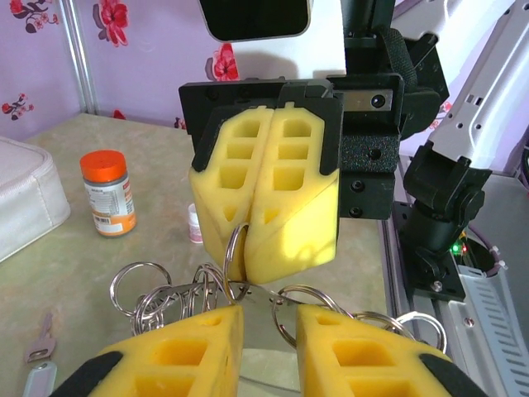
Operator: Sweeping your gaze down the frame from its upper edge, which would you notice first, the bottle seen at (103, 167) or the tiny silvery metal key seen at (41, 349)?
Robot: the bottle
Operator: In the camera's view, which way, right or left, should the tiny silvery metal key seen at (41, 349) be pushed to move it toward the gripper?
Robot: right
Operator: Assuming grippers parked at each side edge of the image and the closer one picks things up, will the right gripper pick up the tiny silvery metal key seen at (41, 349)?
Robot: no
Operator: Which has less clearance from the photo's bottom edge, the bottle seen at (103, 167) or the tiny silvery metal key seen at (41, 349)?
Robot: the tiny silvery metal key
